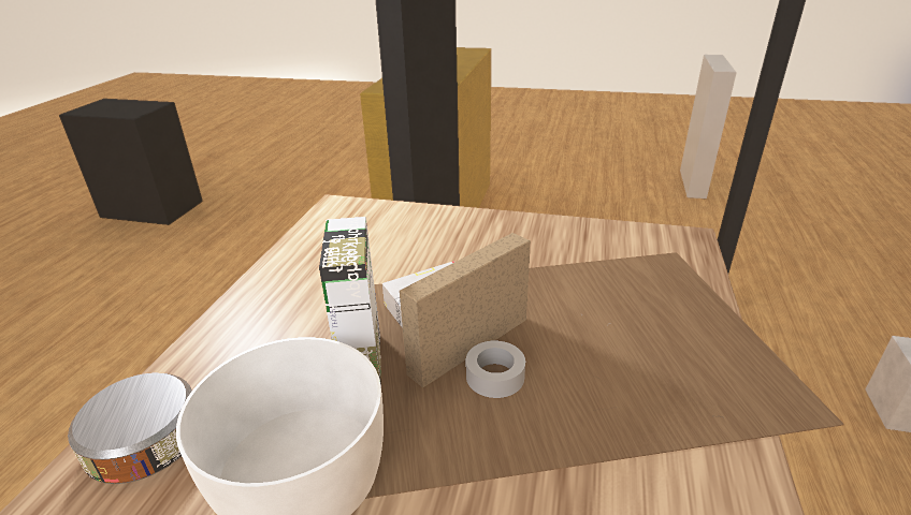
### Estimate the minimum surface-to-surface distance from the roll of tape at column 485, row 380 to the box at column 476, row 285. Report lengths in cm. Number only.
0.7

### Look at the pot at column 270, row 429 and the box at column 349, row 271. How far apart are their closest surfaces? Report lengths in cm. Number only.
1.0

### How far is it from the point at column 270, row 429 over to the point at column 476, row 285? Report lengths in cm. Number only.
20.2

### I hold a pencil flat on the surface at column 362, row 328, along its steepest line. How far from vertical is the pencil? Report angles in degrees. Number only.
0

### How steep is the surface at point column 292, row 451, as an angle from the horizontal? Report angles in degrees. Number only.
0

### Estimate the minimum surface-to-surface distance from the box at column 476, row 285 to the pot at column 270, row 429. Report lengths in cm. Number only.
5.2

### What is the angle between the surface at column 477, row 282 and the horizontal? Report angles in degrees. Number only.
90

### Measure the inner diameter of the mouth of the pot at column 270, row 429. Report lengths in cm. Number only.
12.7

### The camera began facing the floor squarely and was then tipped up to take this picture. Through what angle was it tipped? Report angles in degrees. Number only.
58

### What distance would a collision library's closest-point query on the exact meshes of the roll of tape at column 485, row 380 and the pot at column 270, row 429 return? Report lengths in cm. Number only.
8.8

